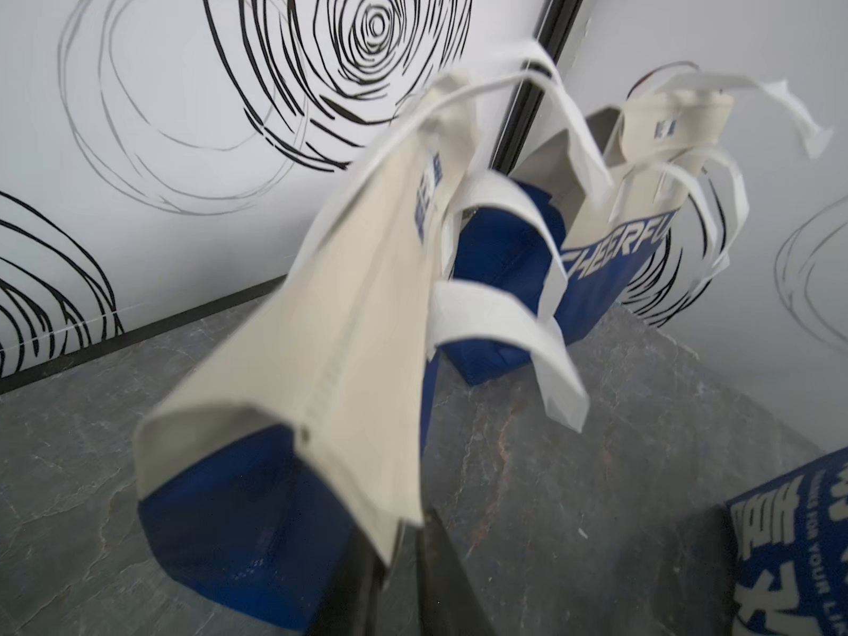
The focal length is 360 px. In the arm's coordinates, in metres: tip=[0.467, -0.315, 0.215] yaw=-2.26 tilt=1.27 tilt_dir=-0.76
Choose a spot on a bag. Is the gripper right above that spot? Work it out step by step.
Bag: pixel (659, 133)
Where the gripper would land: (395, 522)
Gap right in the picture ≈ 0.183 m
Gap up in the picture ≈ 0.235 m
Picture right, in the arm's axes = (cos(yaw), sin(yaw)) = (cos(-2.26), sin(-2.26)) = (-0.636, -0.772)
Picture up, in the arm's axes = (-sin(yaw), cos(yaw)) = (0.772, -0.636)
Move = gap right * picture right + gap up * picture up = 0.183 * (-0.636, -0.772) + 0.235 * (0.772, -0.636) = (0.065, -0.291) m
Goal = tip + move = (0.467, -0.315) + (0.065, -0.291) = (0.532, -0.606) m
Distance to move = sqrt(0.065^2 + (-0.291)^2) = 0.298 m
Lined up (within 0.02 m)? 0.298 >= 0.02, so no
